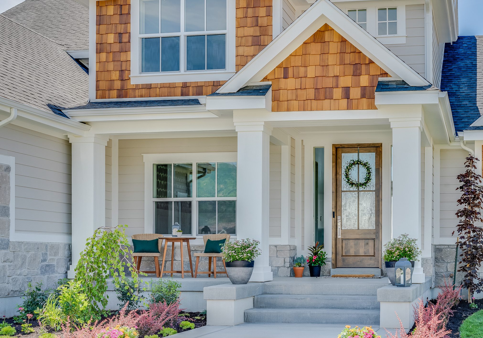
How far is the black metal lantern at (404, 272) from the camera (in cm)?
677.0
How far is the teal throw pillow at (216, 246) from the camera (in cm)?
908.6
